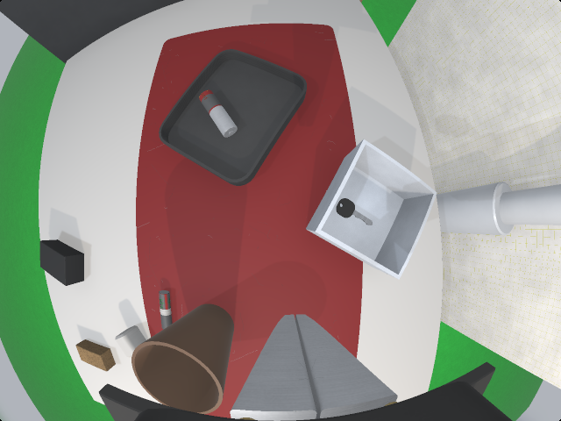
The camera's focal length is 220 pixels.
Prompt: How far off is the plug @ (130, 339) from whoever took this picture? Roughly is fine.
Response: approx. 196 mm

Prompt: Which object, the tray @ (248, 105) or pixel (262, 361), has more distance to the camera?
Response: the tray @ (248, 105)

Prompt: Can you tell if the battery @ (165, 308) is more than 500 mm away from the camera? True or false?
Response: false

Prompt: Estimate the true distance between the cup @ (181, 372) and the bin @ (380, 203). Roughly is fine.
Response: approx. 284 mm

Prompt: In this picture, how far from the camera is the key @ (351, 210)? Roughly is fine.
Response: approx. 232 mm

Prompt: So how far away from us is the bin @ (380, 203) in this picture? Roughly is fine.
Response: approx. 236 mm

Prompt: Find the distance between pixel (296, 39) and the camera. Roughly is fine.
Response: approx. 250 mm

